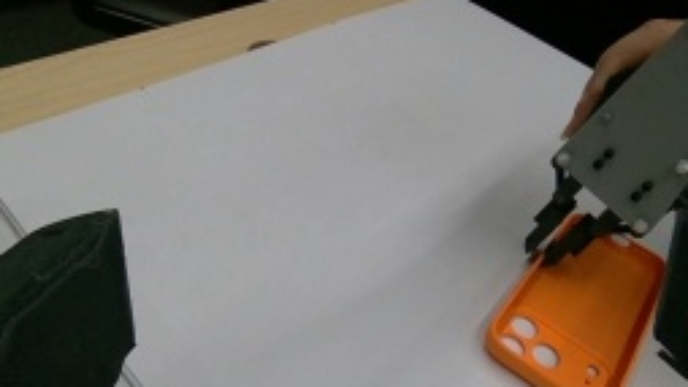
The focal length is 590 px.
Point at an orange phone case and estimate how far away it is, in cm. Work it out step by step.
Pixel: (575, 317)
Edges: (525, 275), (637, 348)
Size in the image = sqrt((637 - 525)**2 + (348 - 275)**2) = 134 px
Actual size ~ 7.5 cm
Distance = focal length * actual size / size in the image = 590 * 7.5 / 134 = 33.0 cm
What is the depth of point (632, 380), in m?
0.332
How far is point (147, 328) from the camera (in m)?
0.291
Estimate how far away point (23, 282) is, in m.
0.070
